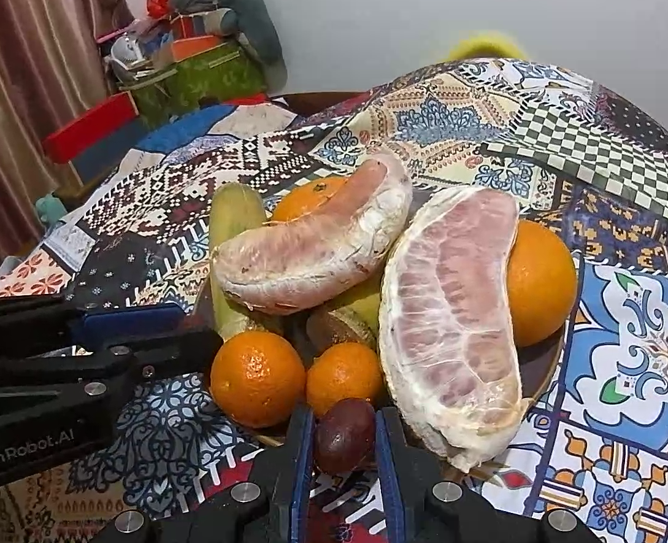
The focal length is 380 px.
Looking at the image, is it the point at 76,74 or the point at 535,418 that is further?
the point at 76,74

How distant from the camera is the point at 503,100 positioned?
419 mm

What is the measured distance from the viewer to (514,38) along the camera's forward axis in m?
1.028

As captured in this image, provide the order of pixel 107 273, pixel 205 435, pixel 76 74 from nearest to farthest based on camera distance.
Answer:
1. pixel 205 435
2. pixel 107 273
3. pixel 76 74

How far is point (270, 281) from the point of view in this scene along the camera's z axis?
146 millimetres

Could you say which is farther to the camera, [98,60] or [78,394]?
[98,60]

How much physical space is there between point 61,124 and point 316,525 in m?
1.923

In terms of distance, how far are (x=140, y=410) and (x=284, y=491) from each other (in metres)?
0.128

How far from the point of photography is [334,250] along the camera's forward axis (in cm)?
15.2

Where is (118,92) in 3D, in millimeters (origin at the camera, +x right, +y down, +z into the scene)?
(-1030, -910, 1481)

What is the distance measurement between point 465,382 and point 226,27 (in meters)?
1.697

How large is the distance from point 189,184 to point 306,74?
145.0 cm

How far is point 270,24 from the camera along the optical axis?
4.480 ft

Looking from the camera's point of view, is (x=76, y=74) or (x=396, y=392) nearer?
(x=396, y=392)

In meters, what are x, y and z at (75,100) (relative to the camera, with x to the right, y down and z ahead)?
(-1.153, -0.827, 1.305)

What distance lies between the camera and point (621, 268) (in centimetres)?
19.5

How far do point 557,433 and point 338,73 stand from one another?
163.1cm

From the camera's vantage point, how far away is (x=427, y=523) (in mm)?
65

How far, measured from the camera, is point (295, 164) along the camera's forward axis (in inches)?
14.41

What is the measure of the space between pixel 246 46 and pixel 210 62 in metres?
0.194

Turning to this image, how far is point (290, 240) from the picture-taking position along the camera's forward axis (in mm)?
160

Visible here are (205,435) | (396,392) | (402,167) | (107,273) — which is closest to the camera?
(396,392)

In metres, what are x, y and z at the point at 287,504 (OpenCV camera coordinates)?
(-0.010, 0.049, 0.070)
